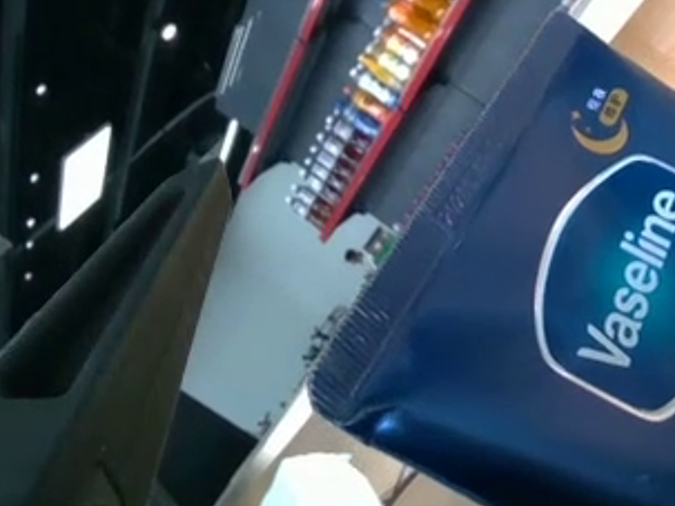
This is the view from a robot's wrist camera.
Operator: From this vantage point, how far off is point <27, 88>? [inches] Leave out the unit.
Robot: 177
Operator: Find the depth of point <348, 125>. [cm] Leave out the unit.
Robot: 249
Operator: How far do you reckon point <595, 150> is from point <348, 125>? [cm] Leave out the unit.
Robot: 243
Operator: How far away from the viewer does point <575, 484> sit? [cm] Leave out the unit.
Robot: 8
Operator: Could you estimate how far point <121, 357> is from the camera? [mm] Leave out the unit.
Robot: 87
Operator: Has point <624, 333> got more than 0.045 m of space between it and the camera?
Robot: Yes.
